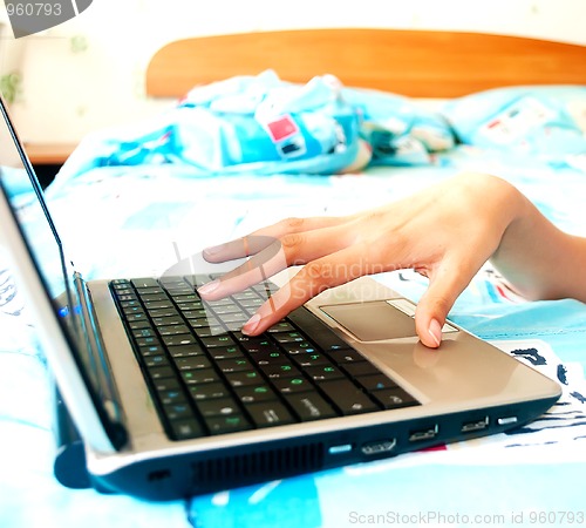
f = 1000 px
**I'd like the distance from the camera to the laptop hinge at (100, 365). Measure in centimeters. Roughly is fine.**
Depth: 59cm.

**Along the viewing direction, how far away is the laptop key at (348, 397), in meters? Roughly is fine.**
About 0.57m.

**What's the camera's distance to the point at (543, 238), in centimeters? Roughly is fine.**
The camera is 84cm from the point at (543, 238).

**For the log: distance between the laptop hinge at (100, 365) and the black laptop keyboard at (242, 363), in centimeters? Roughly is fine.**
~9cm

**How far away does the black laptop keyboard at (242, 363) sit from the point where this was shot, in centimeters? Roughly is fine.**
Its depth is about 61cm.

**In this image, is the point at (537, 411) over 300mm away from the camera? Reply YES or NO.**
YES

